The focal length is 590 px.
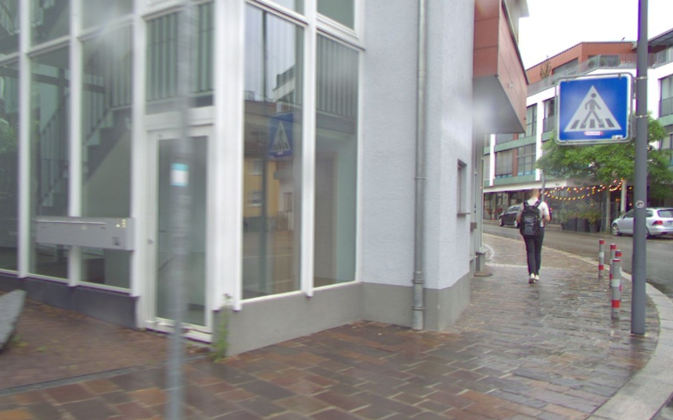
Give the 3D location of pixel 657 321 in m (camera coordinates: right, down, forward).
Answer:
(4.06, 1.39, 8.34)

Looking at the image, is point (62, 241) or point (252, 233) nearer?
point (62, 241)

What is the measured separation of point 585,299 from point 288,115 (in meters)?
6.07

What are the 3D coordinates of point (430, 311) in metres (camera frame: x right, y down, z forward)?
(1.10, 1.17, 7.31)

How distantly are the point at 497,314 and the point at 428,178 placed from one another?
2298mm

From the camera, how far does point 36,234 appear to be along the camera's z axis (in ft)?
23.3

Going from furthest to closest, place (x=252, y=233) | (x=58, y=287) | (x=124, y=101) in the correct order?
(x=124, y=101), (x=252, y=233), (x=58, y=287)

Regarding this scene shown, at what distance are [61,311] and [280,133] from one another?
3403 millimetres

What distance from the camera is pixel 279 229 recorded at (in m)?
8.53

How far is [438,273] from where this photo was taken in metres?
7.26

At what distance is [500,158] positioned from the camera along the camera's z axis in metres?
54.0

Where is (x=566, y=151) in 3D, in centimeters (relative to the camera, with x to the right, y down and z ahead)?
(1249, -307, 3519)

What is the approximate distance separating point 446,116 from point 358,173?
4.09 feet

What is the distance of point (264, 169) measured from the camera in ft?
28.6

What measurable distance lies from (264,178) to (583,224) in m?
32.2

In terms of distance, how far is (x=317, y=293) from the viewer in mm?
6797

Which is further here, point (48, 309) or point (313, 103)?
point (313, 103)

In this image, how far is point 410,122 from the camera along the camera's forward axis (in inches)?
293

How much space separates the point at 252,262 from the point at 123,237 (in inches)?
118

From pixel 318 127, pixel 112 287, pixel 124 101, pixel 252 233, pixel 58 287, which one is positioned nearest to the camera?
pixel 112 287

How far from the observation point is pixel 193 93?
2.48 metres

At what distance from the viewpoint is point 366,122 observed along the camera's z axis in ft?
25.5

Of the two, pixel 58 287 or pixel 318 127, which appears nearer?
pixel 58 287
